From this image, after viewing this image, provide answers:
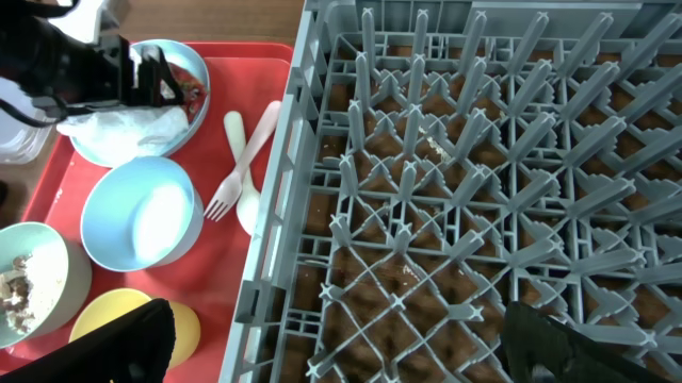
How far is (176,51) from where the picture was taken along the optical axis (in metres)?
0.445

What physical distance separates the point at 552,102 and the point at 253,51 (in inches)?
14.02

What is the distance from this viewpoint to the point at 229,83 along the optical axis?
435 mm

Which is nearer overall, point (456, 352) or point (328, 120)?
point (456, 352)

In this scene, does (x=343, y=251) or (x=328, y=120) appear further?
(x=328, y=120)

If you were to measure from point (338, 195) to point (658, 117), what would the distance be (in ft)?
1.093

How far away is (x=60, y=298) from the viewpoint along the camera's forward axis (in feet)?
1.040

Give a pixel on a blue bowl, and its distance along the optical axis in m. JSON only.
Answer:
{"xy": [140, 217], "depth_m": 0.379}

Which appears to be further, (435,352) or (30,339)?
(30,339)

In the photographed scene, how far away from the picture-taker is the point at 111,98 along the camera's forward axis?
1.060 ft

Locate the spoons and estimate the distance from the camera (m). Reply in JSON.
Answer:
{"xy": [247, 213], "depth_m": 0.363}

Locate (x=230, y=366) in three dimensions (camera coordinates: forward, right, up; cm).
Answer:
(23.0, -7.2, -11.8)

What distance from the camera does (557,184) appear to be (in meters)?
0.320

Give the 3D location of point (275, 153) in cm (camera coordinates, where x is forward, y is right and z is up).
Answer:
(28.1, -5.0, 3.0)

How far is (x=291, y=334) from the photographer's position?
31.6cm

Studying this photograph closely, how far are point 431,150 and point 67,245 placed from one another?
1.248ft

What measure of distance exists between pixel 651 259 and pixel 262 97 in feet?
1.384

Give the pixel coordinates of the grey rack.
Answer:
(481,160)

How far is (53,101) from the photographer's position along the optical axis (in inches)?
12.15

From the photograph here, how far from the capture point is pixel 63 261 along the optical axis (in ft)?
1.169
